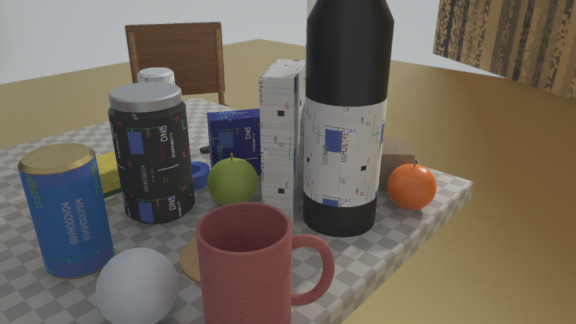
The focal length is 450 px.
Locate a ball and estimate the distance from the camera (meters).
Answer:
(137, 287), 0.352 meters

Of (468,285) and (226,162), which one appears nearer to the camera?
(226,162)

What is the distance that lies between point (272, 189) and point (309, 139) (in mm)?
80

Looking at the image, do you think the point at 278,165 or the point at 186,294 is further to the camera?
the point at 278,165

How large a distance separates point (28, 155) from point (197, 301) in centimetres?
20.7

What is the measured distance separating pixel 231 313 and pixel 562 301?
5.527 feet

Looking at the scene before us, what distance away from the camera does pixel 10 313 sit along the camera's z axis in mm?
400

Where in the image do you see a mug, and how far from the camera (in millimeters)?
(256, 272), 320 millimeters

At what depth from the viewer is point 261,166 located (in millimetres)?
512

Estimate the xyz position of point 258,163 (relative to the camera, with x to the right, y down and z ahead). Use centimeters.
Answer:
(-4.3, 0.2, 64.4)

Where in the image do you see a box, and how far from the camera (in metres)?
(283, 134), 0.491 metres

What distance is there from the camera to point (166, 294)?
365mm

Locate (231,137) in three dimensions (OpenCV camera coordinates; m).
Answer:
(-0.078, -0.033, 0.617)

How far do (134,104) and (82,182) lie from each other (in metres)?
0.10

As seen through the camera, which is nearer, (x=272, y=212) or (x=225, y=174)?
(x=272, y=212)

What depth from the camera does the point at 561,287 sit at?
167.9cm

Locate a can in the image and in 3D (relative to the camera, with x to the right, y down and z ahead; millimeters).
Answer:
(67, 209), at (-201, 43, 409)

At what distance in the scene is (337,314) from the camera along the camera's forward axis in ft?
1.36

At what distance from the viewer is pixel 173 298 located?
1.232 ft

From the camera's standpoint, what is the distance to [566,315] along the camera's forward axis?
5.074ft

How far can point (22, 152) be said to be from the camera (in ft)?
2.39
